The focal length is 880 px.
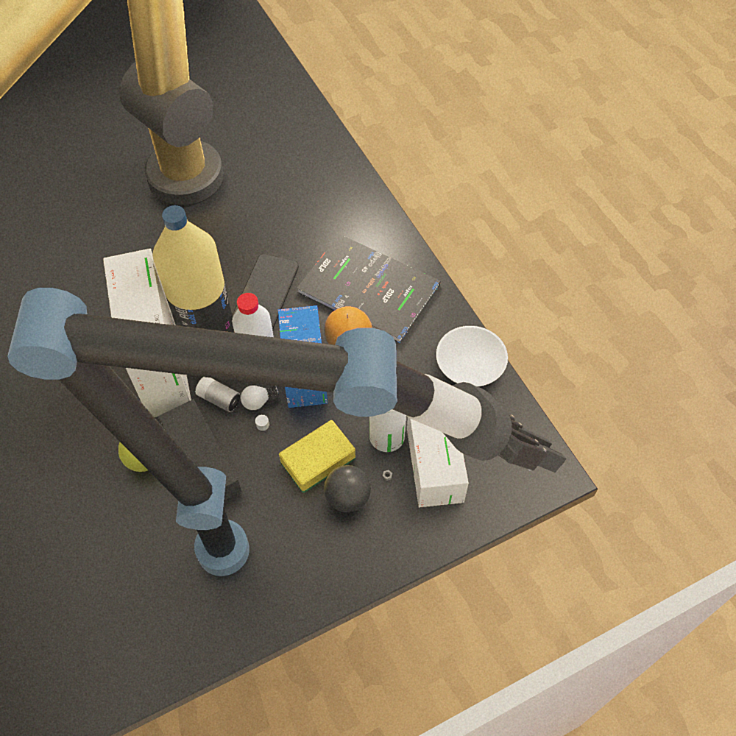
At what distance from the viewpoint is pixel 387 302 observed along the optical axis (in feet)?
4.750

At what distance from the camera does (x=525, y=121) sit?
2.810 m

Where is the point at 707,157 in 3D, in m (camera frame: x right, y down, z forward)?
(1.054, -0.652, 2.723)

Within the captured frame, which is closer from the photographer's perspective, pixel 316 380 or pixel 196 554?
pixel 316 380

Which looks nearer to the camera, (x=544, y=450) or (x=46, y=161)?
(x=544, y=450)

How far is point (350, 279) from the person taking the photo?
1.473 m

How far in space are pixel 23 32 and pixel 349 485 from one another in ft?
2.391

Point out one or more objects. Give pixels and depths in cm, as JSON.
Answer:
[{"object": "phone", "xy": [271, 282], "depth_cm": 147.4}, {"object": "battery", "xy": [218, 394], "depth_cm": 133.6}]

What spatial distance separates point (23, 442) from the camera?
1.330m

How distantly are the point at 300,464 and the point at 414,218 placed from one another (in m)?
1.468

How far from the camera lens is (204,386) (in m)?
1.343

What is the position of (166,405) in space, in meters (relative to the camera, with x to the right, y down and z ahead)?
(-0.305, 0.056, 1.331)

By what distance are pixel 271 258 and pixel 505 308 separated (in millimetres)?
1076

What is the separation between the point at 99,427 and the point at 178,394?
0.139 meters

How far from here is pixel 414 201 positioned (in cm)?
263.5

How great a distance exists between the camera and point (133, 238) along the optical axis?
5.042ft

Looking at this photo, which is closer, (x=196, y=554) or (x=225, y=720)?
(x=196, y=554)

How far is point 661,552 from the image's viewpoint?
2063mm
